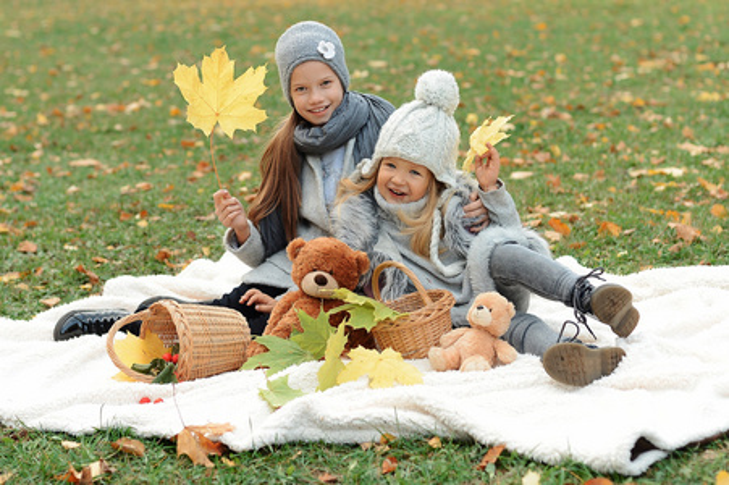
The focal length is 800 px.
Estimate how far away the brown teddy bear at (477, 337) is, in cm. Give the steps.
Opposite edges: (428, 352), (517, 353)
Real size ~ 32.7 cm
Apparent size = sqrt((517 - 428)**2 + (353 - 352)**2) = 89 px
Depth = focal length * real size / apparent size = 800 * 32.7 / 89 = 293.9 cm
